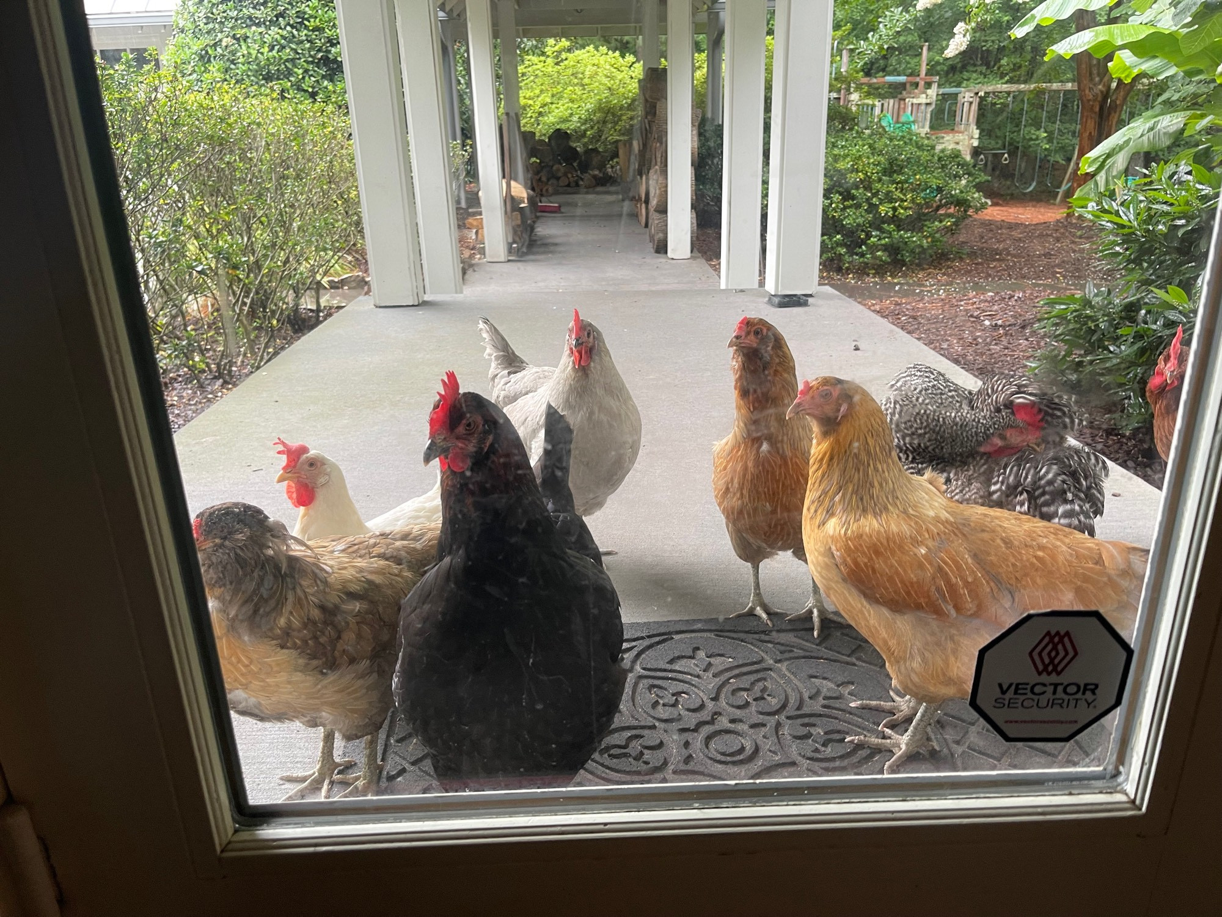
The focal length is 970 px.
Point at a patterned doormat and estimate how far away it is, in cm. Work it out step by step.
Pixel: (760, 716)
Endpoints: (393, 716), (1108, 716)
Size in the image = 1108 - 393 = 715 px
Physical size ≈ 71.0 cm
Depth = focal length · physical size / size in the image = 970 · 71.0 / 715 = 96.3 cm
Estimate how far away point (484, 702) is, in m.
0.89
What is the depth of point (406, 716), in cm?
90.3
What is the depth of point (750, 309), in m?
0.99
